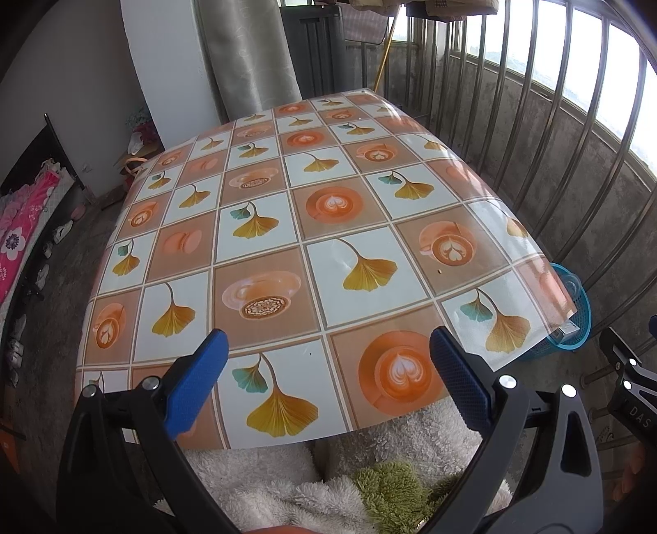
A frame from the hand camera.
### Find the depth of the table seen at 329,214.
a: 434 mm
b: 281 mm
b: 281 mm

### Can you tell how far the surface at 193,229 is from the camera?
a: 161 mm
b: 287 mm
b: 287 mm

### Give the depth of the surface at 220,406 relative to the camera.
a: 40 mm
b: 80 mm
c: 159 mm
c: 159 mm

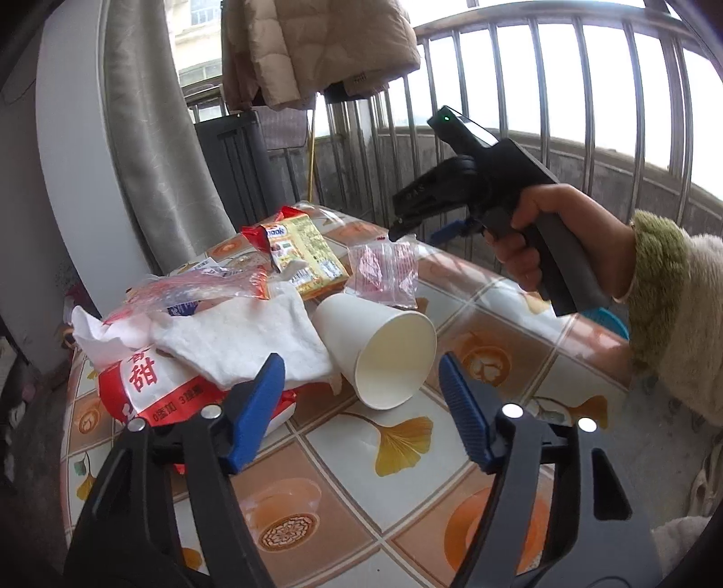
### Find the depth of the white paper cup seen at 377,350.
a: 87 mm
b: 163 mm
b: 163 mm

### Can you tell how far the surface at 143,385 is from the camera?
a: 65 mm
b: 133 mm
c: 32 mm
b: 133 mm

### Give the depth of the surface at 554,108 relative to the camera.
a: 256 mm
b: 527 mm
c: 1085 mm
b: 527 mm

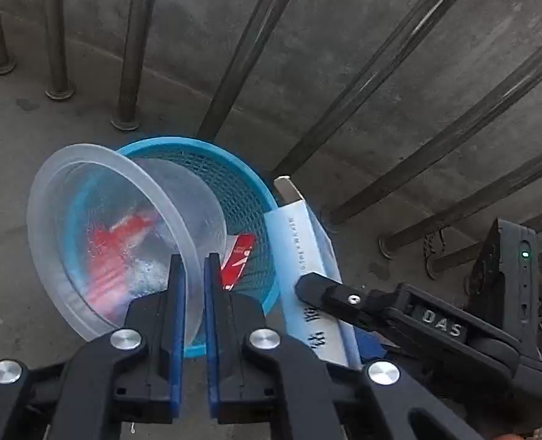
### Find the depth of the box seen at 303,250.
a: 242 mm
b: 158 mm
a: 242 mm

### Can you tell how far the surface at 269,289 is from the camera?
a: 437 mm
b: 233 mm
a: 437 mm

### Give the depth of the surface at 46,66 relative to the camera.
a: 623 mm
b: 1195 mm
c: 325 mm
a: 623 mm

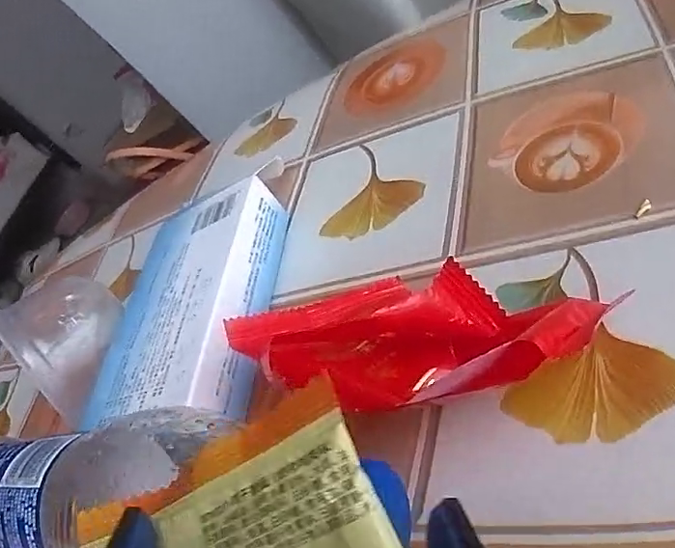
### Find the depth of the light-blue box seen at 198,306.
a: 352 mm
b: 231 mm
c: 538 mm
d: 822 mm
b: 231 mm

### Can you tell how far the surface at 401,26 is from the camera?
a: 351 mm
b: 191 mm
c: 644 mm
d: 104 mm
c: 644 mm

### Give the depth of the surface at 518,103 relative to the camera.
a: 456 mm
b: 249 mm
c: 136 mm
b: 249 mm

